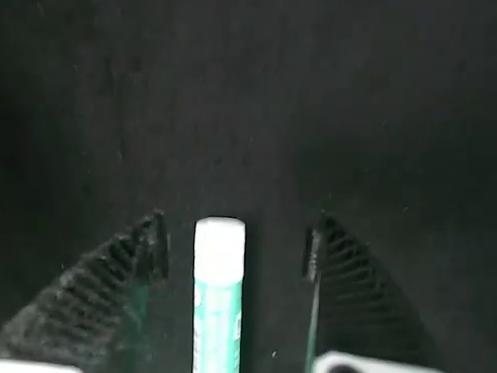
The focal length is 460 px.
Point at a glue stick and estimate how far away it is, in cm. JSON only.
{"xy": [218, 322], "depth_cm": 19.5}
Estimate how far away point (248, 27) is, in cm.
19.7
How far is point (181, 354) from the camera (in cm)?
21.4
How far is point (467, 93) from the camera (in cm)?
19.6
